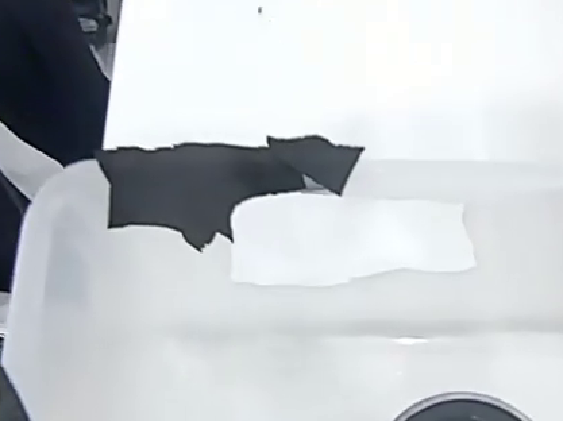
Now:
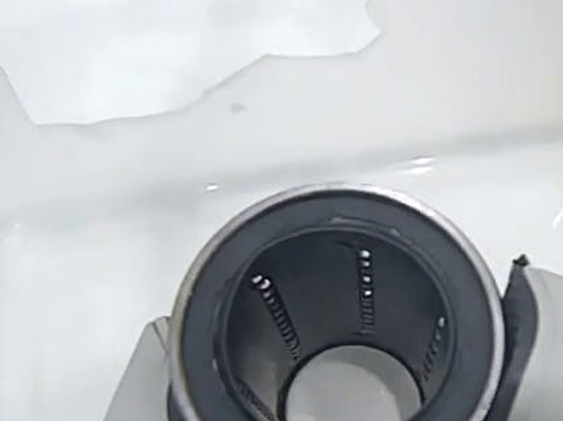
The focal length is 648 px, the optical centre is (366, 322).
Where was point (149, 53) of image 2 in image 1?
[330, 258]
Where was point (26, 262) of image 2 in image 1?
[180, 362]
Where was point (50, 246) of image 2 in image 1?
[200, 353]
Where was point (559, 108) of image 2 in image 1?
out of view
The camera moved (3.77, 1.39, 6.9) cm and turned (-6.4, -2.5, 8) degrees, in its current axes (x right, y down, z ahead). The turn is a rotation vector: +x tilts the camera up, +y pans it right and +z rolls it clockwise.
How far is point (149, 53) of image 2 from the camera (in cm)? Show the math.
Match in image 1: (330, 258)
Lens distortion: small
Corrected for the turn = (330, 258) rotated by (6.4, 2.5, -8) degrees = (344, 188)
Parallax in x = 344 - 149 = 195 px
Pixels from centre = 344 - 366 = -22 px
Depth = (focal length × move right - pixels from centre × move ahead) / parallax = (648 × 3.77 - (-22) × 6.9) / 195 = (2442.96 - (-151.8)) / 195 = 2594.76 / 195 = 13.3 cm
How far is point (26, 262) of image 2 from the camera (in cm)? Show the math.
Match in image 1: (180, 362)
Lens distortion: small
Corrected for the turn = (180, 362) rotated by (6.4, 2.5, -8) degrees = (213, 313)
Parallax in x = 213 - 26 = 187 px
Pixels from centre = 213 - 366 = -153 px
Depth = (focal length × move right - pixels from centre × move ahead) / parallax = (648 × 3.77 - (-153) × 6.9) / 187 = (2442.96 - (-1055.7)) / 187 = 3498.66 / 187 = 18.7 cm
